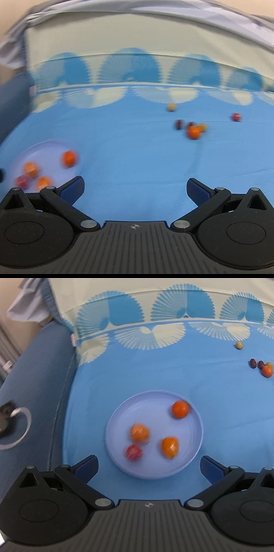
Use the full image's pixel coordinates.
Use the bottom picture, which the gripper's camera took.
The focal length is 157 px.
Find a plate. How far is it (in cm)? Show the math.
Location: (121, 463)
Edge pixels: (105, 436), (203, 433)
Size in pixels = sqrt((203 - 105)^2 + (436 - 433)^2) = 98 px
Real size: about 20.4 cm
Distance = focal length * real size / size in pixels = 157 * 20.4 / 98 = 32.7 cm
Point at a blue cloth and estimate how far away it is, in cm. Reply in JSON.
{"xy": [218, 409], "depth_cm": 35.4}
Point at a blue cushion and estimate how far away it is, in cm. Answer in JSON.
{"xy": [32, 379], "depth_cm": 30.7}
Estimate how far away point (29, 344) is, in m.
0.406
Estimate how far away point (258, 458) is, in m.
0.274
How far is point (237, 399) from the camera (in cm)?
36.0
